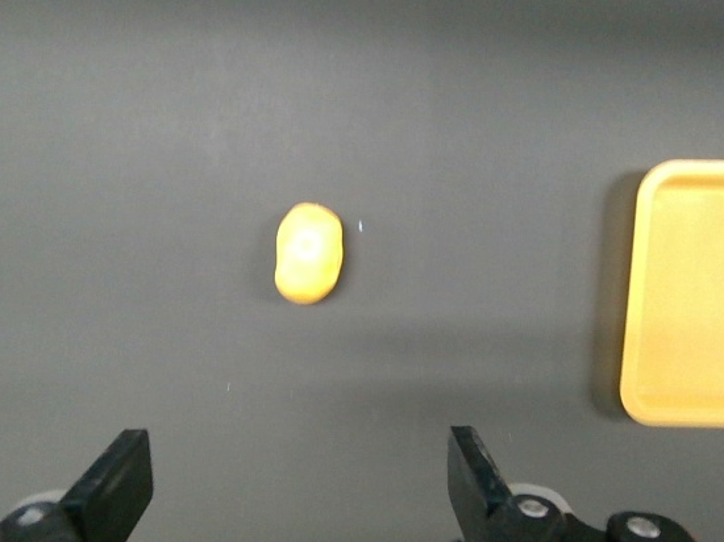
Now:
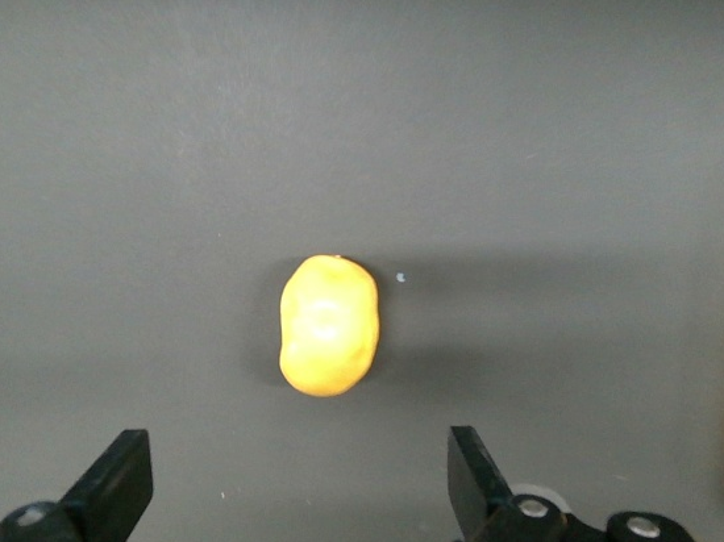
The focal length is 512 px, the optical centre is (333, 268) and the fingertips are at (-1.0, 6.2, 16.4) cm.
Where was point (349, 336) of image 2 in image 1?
[323, 257]
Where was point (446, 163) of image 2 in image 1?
[392, 148]
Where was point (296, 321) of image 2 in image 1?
[287, 247]
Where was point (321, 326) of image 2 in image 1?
[304, 250]
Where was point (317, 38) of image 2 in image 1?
[308, 62]
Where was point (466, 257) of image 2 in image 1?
[405, 213]
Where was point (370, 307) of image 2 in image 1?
[338, 238]
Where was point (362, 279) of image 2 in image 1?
[333, 219]
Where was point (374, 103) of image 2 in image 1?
[344, 105]
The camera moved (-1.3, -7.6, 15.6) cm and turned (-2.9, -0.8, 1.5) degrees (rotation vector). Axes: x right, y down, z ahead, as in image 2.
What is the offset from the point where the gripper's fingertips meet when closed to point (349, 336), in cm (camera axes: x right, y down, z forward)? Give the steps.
Match in image 1: (323, 257)
Lens distortion: small
With the camera's turn undone = (323, 257) rotated by (2.9, 0.8, -1.5) degrees = (330, 231)
Shift in y = 231 - 336 = -105 px
Pixels from centre = 231 - 268 = -37 px
Depth = (focal length * move down - pixels from centre * move ahead) / shift = (512 * (-7.6) - (-37) * 15.6) / (-105) = (-3891.2 - (-577.2)) / (-105) = -3314 / (-105) = 31.6 cm
Right of the camera = (x - centre x) * depth / focal length = (349 - 333) * 31.6 / 512 = 1.0 cm
Down from the camera = (y - centre y) * depth / focal length = (336 - 268) * 31.6 / 512 = 4.2 cm
Offset = (right, down, depth) - fingertips = (1.0, 4.2, 31.6) - (-1.0, 6.2, 16.4) = (2.0, -2.0, 15.2) cm
Would closing now pinch that exact spot? no
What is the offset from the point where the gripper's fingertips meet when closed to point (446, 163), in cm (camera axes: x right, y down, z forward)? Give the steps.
Match in image 1: (392, 148)
Lens distortion: small
With the camera's turn undone = (392, 148) rotated by (2.9, 0.8, -1.5) degrees = (397, 118)
Shift in x = 397 - 446 = -49 px
Pixels from centre = 397 - 333 = 64 px
Depth = (focal length * move right - pixels from centre * move ahead) / shift = (512 * (-1.3) - 64 * 15.6) / (-49) = (-665.6 - 998.4) / (-49) = -1664 / (-49) = 34.0 cm
Right of the camera = (x - centre x) * depth / focal length = (446 - 333) * 34.0 / 512 = 7.5 cm
Down from the camera = (y - centre y) * depth / focal length = (163 - 268) * 34.0 / 512 = -7.0 cm
Offset = (right, down, depth) - fingertips = (7.5, -7.0, 34.0) - (-1.0, 6.2, 16.4) = (8.5, -13.2, 17.6) cm
Would closing now pinch that exact spot? no
